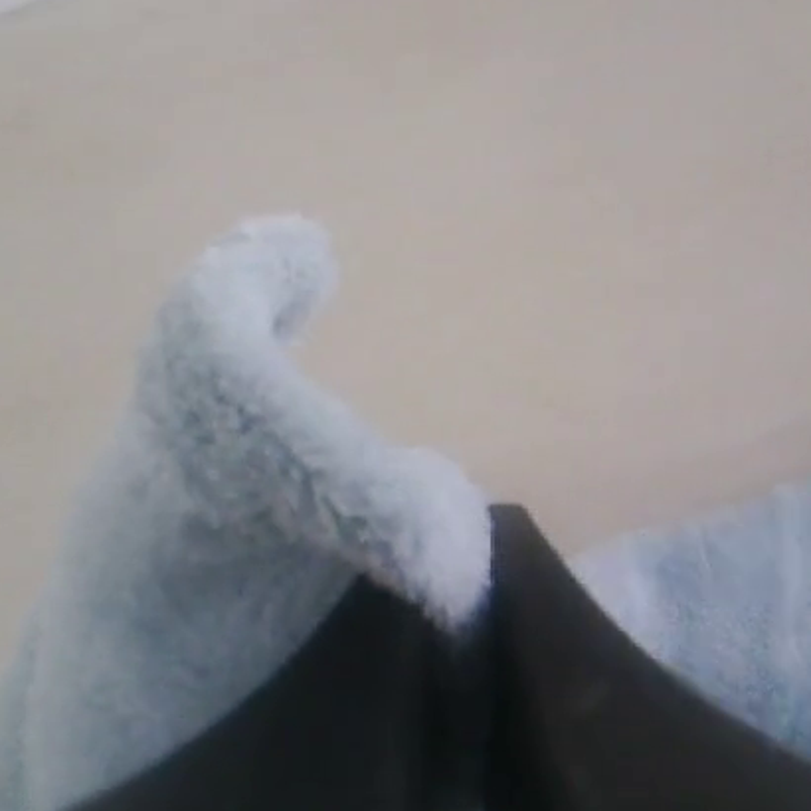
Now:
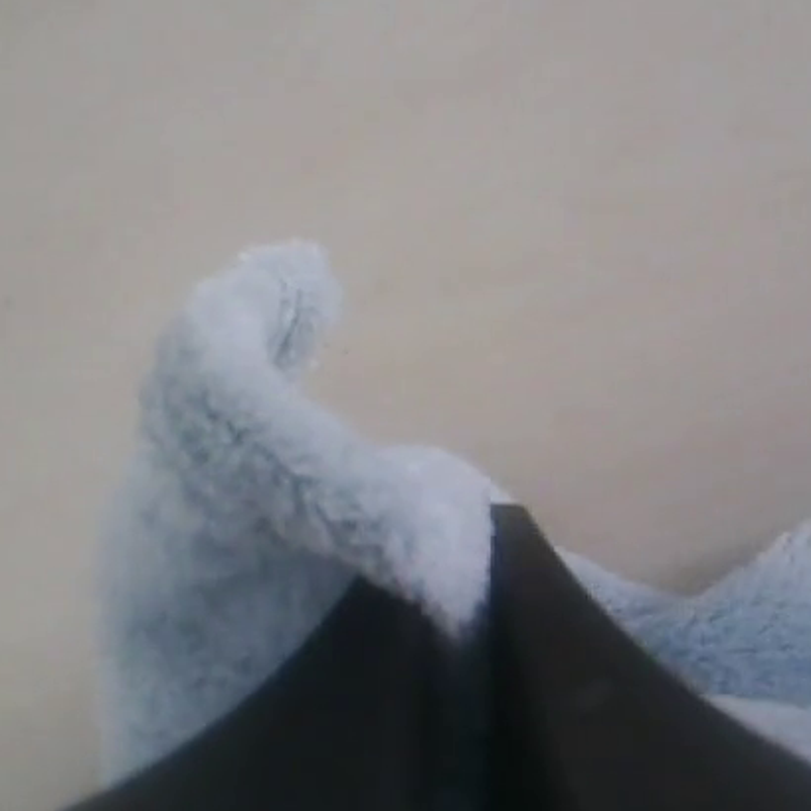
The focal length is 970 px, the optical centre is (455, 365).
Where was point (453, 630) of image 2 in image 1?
moved
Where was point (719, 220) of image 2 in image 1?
[628, 445]
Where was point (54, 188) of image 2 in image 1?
[124, 340]
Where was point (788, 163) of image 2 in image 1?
[679, 413]
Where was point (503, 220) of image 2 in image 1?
[476, 420]
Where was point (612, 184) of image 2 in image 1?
[557, 408]
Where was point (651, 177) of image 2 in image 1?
[585, 407]
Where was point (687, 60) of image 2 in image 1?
[618, 332]
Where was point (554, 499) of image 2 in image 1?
hidden
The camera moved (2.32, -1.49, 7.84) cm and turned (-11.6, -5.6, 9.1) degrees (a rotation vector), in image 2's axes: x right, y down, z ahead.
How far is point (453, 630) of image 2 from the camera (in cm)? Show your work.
Match in image 1: it moved, so can't triangulate
Depth by eye ≈ 10.2 cm
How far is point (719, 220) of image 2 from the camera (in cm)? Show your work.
Match in image 1: (628, 445)
Lens distortion: small
Corrected for the turn = (628, 445) rotated by (11.6, 5.6, -9.1) degrees = (724, 211)
Parallax in y = 211 - 220 = -9 px, too small to triangulate
Depth by eye ≈ 20.7 cm
